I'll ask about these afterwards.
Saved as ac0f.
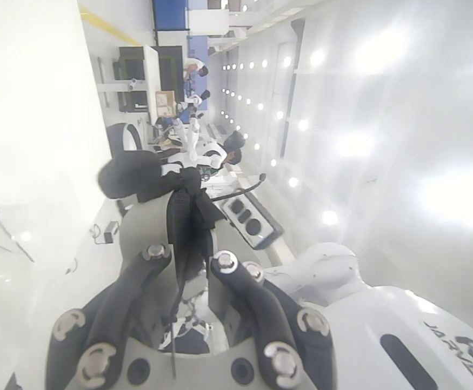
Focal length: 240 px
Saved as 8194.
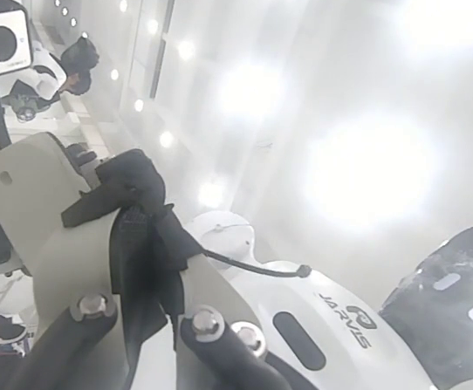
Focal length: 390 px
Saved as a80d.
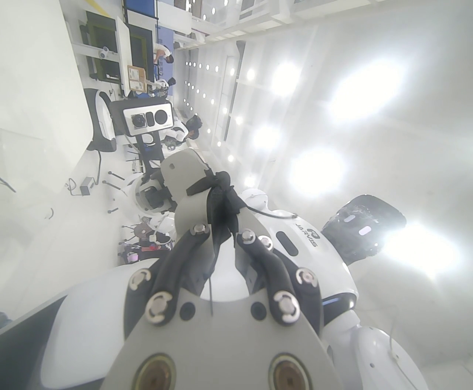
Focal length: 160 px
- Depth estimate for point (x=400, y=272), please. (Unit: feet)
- Estimated at 8.4 feet.
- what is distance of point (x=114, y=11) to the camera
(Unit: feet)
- About 10.8 feet from the camera.
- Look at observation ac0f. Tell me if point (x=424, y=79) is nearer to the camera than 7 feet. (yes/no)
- No.
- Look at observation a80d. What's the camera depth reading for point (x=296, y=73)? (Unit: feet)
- It's roughly 13.2 feet from the lens.
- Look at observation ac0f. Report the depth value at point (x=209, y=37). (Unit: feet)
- It's about 19.3 feet away.
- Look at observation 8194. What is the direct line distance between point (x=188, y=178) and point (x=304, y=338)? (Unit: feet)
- Approximately 18.1 feet.
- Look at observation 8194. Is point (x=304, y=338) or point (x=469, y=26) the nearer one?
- Point (x=304, y=338) is closer to the camera.
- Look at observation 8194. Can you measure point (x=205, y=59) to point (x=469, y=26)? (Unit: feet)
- Close to 9.9 feet.
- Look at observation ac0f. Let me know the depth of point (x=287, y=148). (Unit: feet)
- It's about 20.4 feet away.
